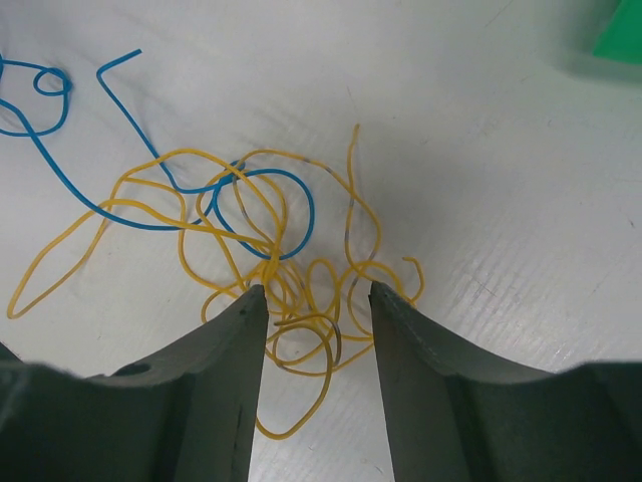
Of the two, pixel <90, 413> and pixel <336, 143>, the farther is pixel <336, 143>.
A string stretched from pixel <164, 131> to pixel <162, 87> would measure 21mm.
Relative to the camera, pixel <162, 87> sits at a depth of 189mm.
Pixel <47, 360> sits 211mm from the camera.
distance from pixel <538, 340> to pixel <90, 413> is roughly 163mm
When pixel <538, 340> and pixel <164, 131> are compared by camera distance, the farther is pixel <164, 131>.
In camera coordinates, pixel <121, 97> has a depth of 194mm.
